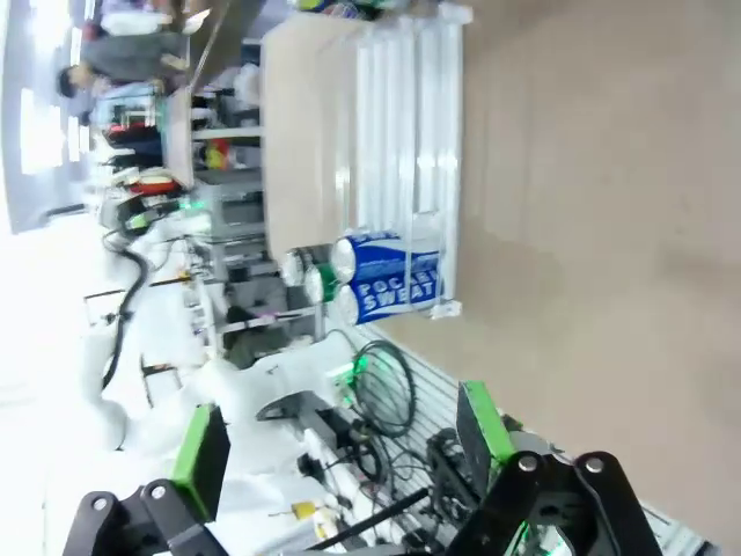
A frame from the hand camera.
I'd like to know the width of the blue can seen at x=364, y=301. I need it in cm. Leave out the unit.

4.5

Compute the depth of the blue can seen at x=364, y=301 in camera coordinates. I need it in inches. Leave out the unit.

18.4

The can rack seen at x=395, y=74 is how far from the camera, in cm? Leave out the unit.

53.0

